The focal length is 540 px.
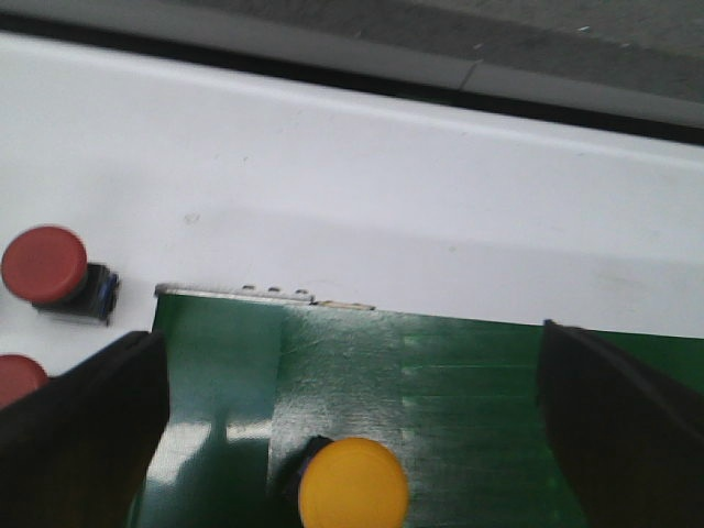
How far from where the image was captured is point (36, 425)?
0.216ft

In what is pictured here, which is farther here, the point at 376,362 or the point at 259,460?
the point at 376,362

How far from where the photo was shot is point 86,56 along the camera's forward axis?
1.255ft

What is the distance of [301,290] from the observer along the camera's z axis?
34.9cm

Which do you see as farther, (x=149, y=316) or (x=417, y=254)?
(x=417, y=254)

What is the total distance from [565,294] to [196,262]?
0.830ft

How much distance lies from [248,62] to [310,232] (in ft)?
0.461

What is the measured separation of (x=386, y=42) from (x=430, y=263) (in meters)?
0.152

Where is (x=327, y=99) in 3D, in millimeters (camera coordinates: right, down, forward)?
(-19, -105, 404)

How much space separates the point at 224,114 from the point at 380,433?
9.59 inches

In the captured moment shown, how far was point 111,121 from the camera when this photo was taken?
0.369 m

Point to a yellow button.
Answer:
(354, 484)

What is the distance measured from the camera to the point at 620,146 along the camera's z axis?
0.435m

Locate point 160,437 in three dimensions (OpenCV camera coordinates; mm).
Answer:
(-34, 35, 96)

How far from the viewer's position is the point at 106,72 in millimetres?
381

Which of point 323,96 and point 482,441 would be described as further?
point 323,96

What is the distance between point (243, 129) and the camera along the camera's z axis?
1.260ft

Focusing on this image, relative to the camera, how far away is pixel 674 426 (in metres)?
0.068
